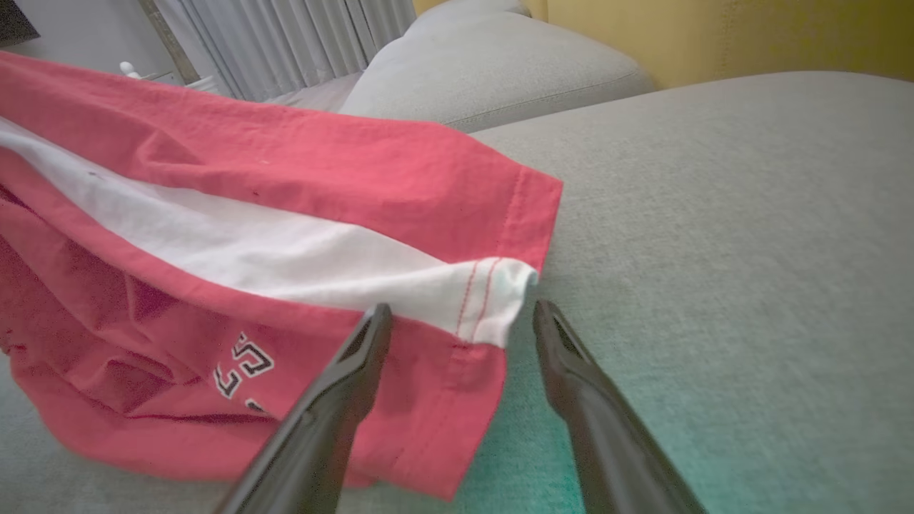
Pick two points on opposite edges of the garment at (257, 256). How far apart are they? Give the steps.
Actual size ~ 16.2 cm
Endpoints: (221, 479), (283, 106)
Apparent size = sqrt((283 - 221)**2 + (479 - 106)**2) = 378 px
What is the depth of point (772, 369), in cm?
11.6
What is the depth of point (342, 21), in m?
2.981
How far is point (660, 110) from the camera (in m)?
0.285
